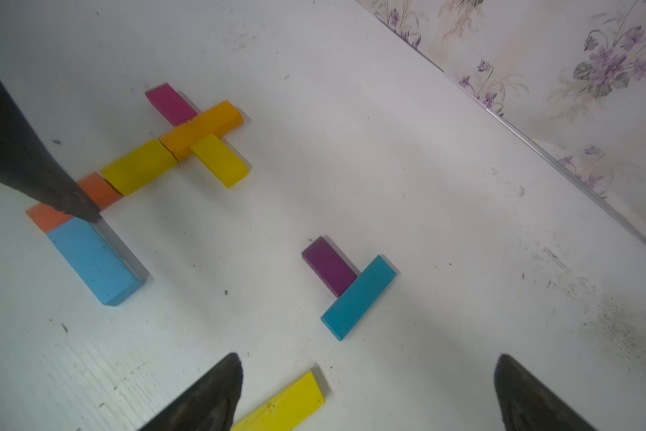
### Relative to the hand, does the blue foot block located at 96,258 fall on the left or right? Use a full sentence.
With the gripper as reference, the blue foot block located at 96,258 sits to the left.

### Is the gripper going to be short of the blue foot block located at 96,258 even after moving 5.7 centimeters in the direction it points? Return a boolean.
true

